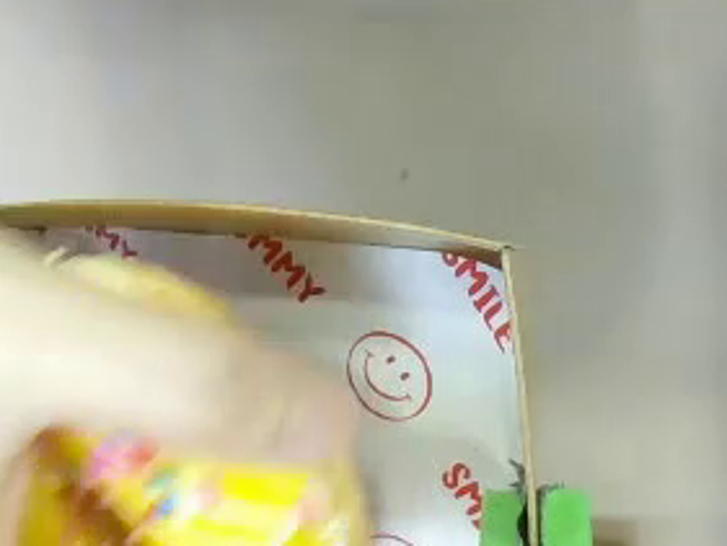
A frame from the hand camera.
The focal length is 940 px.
Taking depth into account, the raised box at pixel [441, 335] and the point at [575, 415] are 0.212 m apart.
The raised box at pixel [441, 335] is at a depth of 0.152 m.
The distance from the camera to the point at [547, 368] comes out to 0.344 m.
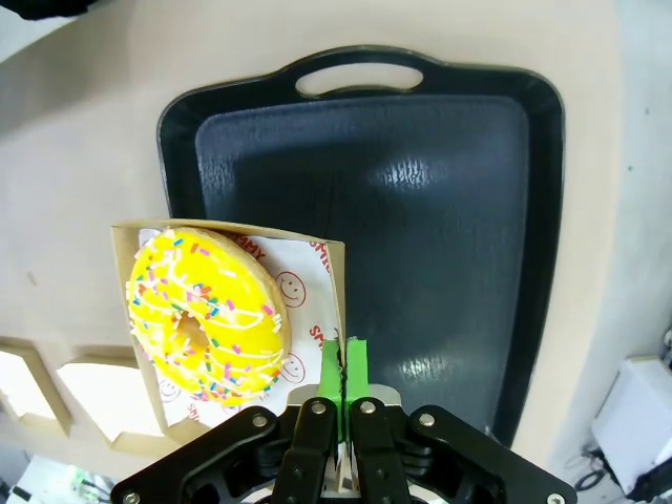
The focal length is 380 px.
Taking depth into account, the point at [273, 463] and the yellow donut at pixel [205, 316] are 0.071 m apart.
The yellow donut at pixel [205, 316] is at a depth of 0.147 m.
The distance from the camera to the point at [303, 63] comes out to 0.213 m.
